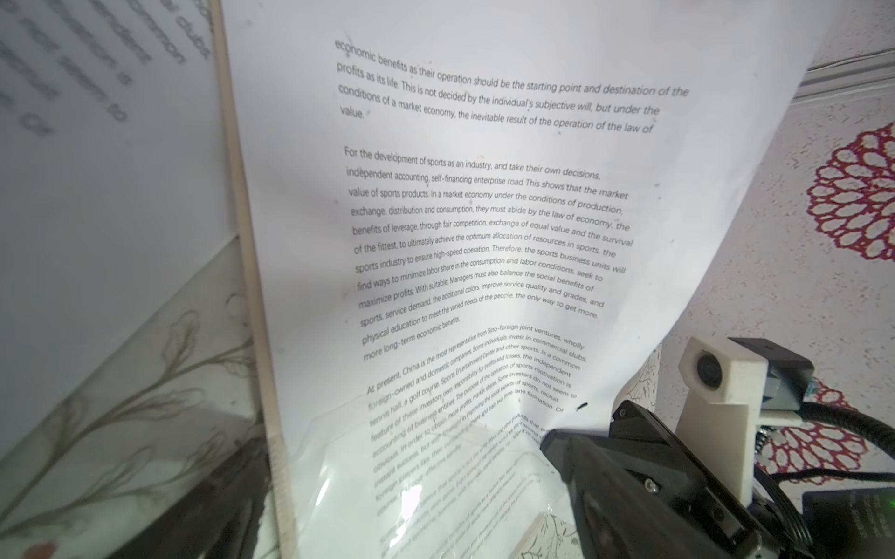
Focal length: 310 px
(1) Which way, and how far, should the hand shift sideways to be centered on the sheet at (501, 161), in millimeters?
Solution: Just about 43 mm to the right.
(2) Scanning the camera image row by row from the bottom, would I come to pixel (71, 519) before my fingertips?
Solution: Yes.
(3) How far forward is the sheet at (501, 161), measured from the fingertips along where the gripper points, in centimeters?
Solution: About 10.3 cm along the axis.
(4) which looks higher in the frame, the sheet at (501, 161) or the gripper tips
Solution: In the frame, the sheet at (501, 161) appears higher than the gripper tips.
